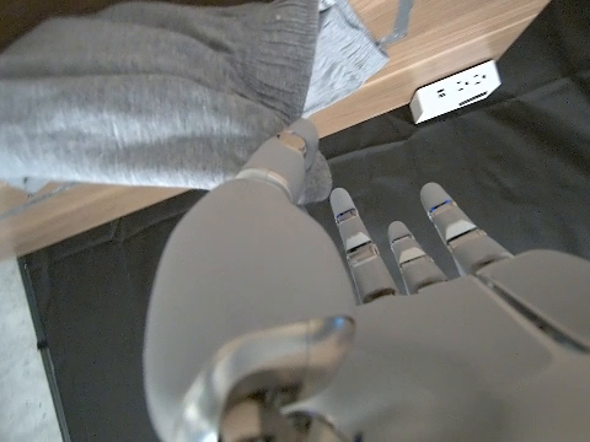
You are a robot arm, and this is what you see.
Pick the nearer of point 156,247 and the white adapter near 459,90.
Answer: the white adapter near 459,90
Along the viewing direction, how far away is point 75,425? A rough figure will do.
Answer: 83 cm
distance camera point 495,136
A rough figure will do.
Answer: 55 cm
